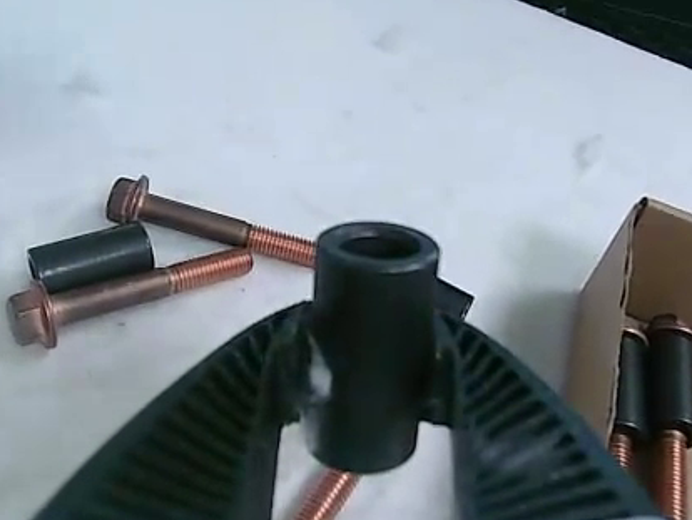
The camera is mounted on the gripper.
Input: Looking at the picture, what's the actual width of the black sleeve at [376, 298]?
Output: approx. 0.02 m
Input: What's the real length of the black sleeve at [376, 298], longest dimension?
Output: approx. 0.04 m
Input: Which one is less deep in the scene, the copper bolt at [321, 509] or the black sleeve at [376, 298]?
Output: the black sleeve
